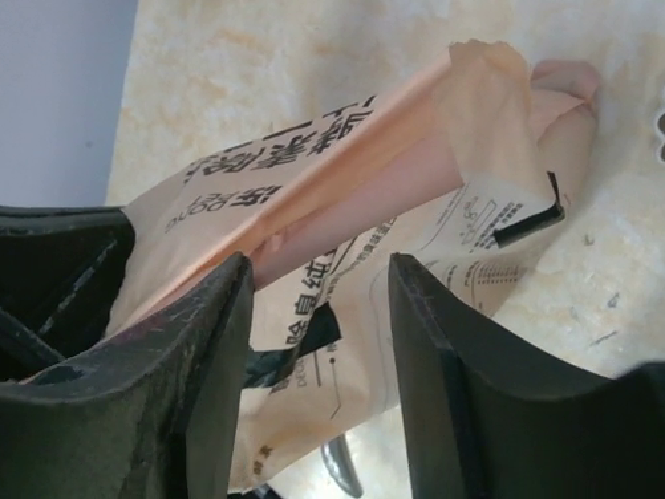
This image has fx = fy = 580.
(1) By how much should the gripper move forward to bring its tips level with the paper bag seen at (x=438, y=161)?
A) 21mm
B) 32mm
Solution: B
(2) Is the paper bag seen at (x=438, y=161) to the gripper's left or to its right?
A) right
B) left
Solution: A
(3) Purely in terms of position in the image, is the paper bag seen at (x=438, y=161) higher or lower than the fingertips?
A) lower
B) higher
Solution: B
